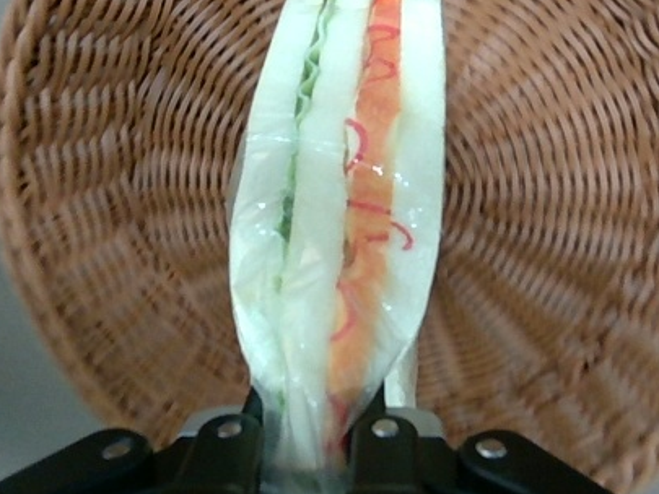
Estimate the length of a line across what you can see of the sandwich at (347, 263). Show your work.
Real size ≈ 4.7 cm
Endpoints: (230, 257), (434, 269)
Apparent size = √((434 − 230)² + (269 − 257)²) = 204 px
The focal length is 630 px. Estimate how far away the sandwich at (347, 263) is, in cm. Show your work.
Distance = focal length × real size / apparent size = 630 × 4.7 / 204 = 14.5 cm
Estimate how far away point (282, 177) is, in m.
0.152
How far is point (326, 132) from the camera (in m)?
0.157
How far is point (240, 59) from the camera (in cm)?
25.4
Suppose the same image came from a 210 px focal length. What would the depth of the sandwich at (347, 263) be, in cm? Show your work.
Distance = focal length × real size / apparent size = 210 × 4.7 / 204 = 4.8 cm
